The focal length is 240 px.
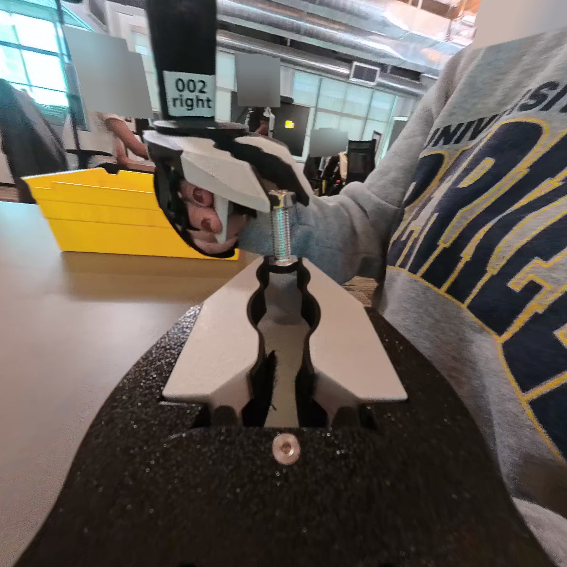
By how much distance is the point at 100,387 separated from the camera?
0.590 ft

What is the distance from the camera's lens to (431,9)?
3.767 metres

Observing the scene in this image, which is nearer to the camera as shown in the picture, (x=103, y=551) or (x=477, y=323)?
(x=103, y=551)

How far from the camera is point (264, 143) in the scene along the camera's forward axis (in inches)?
6.49

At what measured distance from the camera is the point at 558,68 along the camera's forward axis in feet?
0.543

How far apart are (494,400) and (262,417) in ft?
0.533

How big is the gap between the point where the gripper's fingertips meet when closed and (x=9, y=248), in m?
0.450

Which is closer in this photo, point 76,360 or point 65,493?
point 65,493

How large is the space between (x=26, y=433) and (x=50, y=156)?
175.9cm

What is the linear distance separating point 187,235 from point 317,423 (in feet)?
0.608

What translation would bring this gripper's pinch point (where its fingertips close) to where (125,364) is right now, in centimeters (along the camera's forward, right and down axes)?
(4.9, -13.3, 8.5)

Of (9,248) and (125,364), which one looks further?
(9,248)

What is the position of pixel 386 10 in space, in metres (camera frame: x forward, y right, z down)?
(3.481, 1.510, -3.999)

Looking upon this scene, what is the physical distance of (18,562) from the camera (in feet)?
0.127

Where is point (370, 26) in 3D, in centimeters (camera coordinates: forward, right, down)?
(371.1, 136.1, -401.5)

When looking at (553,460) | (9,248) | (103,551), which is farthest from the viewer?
(9,248)

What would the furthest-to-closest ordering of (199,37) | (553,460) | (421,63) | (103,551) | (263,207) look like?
1. (421,63)
2. (199,37)
3. (553,460)
4. (263,207)
5. (103,551)

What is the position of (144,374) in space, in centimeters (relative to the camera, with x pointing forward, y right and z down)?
(6.8, -3.9, 2.6)

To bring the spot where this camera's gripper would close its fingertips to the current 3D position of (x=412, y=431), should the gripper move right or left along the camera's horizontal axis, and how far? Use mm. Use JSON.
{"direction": "right", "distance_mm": 30}

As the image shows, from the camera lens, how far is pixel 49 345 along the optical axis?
0.207 meters

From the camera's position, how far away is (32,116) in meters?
1.196

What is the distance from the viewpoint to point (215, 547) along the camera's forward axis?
0.038 metres

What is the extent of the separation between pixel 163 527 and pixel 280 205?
0.363 feet

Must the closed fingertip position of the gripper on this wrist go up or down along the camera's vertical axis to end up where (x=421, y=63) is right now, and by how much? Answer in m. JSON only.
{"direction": "up", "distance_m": 3.996}

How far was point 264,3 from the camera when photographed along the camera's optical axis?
3.637 meters

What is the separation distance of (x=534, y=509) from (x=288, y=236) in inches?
6.82

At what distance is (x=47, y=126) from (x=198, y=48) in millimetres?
1838
